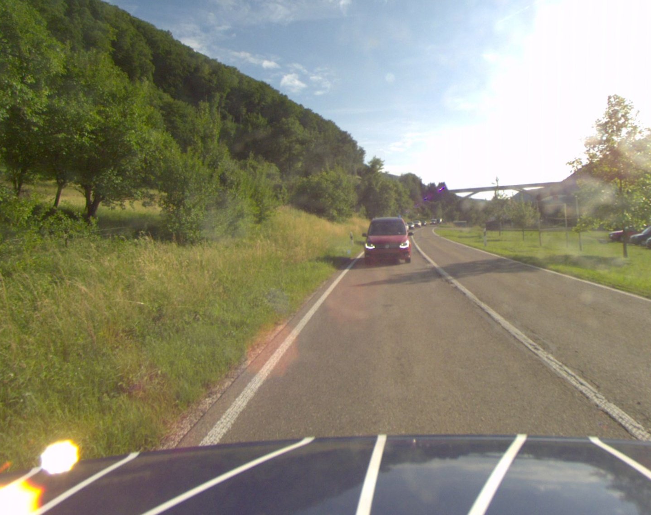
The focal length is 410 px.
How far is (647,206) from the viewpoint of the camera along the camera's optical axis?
1797 centimetres

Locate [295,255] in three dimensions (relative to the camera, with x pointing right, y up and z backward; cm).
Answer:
(-104, 12, -1641)

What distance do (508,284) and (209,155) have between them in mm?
13629

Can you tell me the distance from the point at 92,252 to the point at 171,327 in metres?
4.88

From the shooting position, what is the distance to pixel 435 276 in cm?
1191

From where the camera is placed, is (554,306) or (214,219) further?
(214,219)

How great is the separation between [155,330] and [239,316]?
51.8 inches

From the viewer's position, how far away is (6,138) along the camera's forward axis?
1334 centimetres

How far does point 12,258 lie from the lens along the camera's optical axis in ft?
26.7

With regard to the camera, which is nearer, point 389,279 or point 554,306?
point 554,306

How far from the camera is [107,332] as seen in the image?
5969 millimetres

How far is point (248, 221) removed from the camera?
21183mm

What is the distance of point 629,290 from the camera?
8069mm

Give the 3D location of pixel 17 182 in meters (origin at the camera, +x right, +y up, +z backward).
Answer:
(-9.11, 2.33, -13.79)

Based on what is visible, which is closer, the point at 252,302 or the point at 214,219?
the point at 252,302

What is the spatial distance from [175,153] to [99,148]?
2.36 m

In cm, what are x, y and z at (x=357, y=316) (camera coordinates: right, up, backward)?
(62, -104, -745)

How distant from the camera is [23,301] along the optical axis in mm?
7751

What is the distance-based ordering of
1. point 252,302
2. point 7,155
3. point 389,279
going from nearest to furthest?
1. point 252,302
2. point 389,279
3. point 7,155

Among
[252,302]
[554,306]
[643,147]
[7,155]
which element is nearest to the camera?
[554,306]

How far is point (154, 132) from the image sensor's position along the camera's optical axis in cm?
1705

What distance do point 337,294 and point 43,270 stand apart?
19.3 ft

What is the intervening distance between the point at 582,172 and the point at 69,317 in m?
20.8
